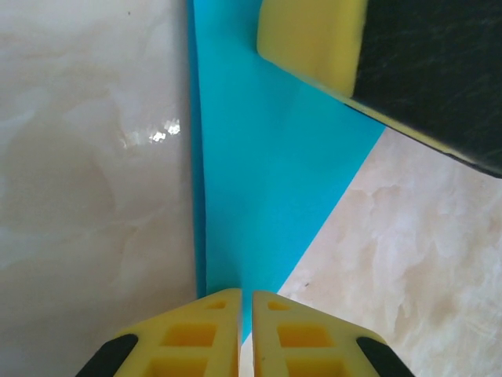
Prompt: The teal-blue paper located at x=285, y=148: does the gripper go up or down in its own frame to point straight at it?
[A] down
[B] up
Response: [B]

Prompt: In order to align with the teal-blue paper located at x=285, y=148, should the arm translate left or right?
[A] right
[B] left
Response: [A]

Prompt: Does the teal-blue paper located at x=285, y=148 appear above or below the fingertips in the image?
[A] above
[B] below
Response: [A]

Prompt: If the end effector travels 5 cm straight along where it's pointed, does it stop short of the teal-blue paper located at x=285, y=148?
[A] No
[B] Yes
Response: [A]

